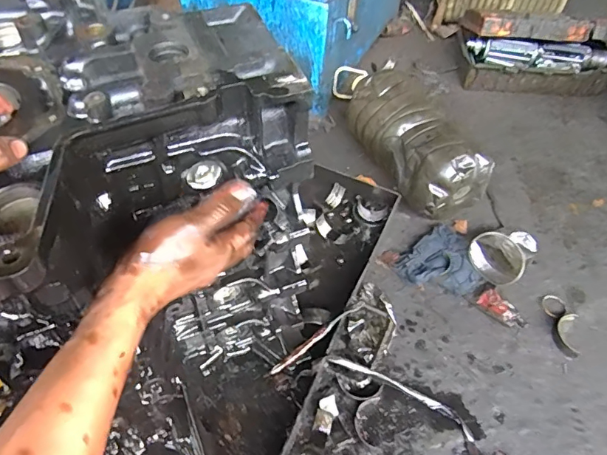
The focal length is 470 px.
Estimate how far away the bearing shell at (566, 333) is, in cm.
77.2
